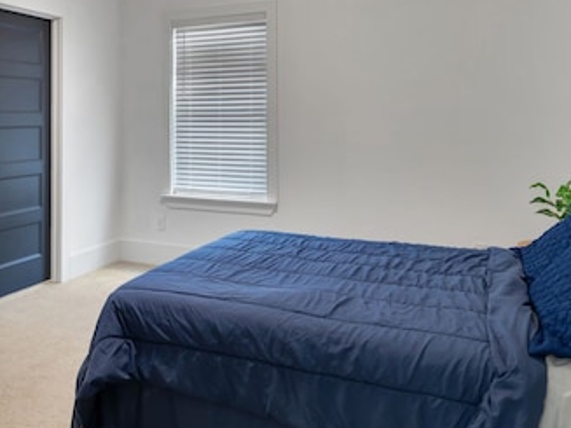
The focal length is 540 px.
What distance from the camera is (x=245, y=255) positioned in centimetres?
269

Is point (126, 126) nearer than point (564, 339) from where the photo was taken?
No

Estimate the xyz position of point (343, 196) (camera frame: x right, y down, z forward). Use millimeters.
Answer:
(422, -142, 4042)

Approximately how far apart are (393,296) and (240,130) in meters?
2.57

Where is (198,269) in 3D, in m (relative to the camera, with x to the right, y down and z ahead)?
(-0.39, 0.24, 2.42)

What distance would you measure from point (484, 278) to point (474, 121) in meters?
1.61

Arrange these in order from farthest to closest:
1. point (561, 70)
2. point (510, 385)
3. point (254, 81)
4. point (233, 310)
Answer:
point (254, 81)
point (561, 70)
point (233, 310)
point (510, 385)

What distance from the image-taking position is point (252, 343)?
191 centimetres

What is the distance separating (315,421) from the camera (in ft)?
6.01

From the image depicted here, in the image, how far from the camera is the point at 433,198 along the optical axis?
378cm

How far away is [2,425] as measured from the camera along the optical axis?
2391mm

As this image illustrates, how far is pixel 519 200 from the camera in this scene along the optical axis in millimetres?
3604

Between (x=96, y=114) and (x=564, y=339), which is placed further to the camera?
(x=96, y=114)

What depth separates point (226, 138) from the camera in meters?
4.41

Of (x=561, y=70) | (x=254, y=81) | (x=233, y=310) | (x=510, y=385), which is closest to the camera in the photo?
(x=510, y=385)

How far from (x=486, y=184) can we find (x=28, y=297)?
10.9ft

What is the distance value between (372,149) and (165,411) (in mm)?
2416

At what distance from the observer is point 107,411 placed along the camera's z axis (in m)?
2.19

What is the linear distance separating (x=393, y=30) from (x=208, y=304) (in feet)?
8.43

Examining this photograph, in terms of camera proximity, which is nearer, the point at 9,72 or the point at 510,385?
the point at 510,385

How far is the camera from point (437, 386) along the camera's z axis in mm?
1682

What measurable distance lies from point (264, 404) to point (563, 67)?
2.83 m

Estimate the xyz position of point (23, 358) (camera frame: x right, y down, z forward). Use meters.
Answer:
(-1.44, 0.78, 3.02)
